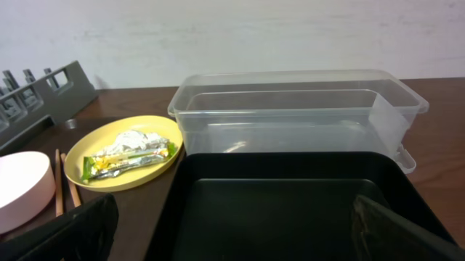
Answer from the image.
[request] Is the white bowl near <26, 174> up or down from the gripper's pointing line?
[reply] down
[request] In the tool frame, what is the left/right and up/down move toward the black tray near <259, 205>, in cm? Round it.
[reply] 3 to the right; 14 down
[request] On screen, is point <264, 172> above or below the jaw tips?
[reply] above
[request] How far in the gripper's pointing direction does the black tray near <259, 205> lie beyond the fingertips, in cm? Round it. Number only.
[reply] 16
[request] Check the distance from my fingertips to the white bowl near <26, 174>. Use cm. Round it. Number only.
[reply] 38
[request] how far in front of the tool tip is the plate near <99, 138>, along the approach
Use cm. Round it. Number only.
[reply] 31
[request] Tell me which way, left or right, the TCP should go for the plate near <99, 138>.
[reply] left
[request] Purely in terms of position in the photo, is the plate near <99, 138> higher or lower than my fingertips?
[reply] higher
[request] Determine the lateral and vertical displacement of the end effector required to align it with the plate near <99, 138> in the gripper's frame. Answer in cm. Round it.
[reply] 24 to the left; 12 down
